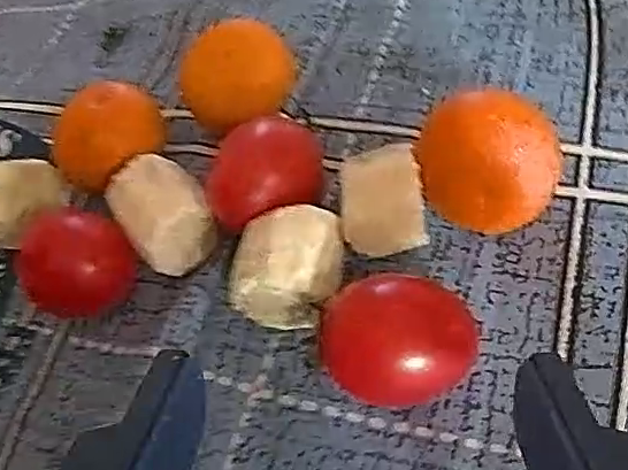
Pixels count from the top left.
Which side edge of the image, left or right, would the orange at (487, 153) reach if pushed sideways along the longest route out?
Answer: Left
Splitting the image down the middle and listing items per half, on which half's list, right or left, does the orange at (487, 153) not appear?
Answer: Left
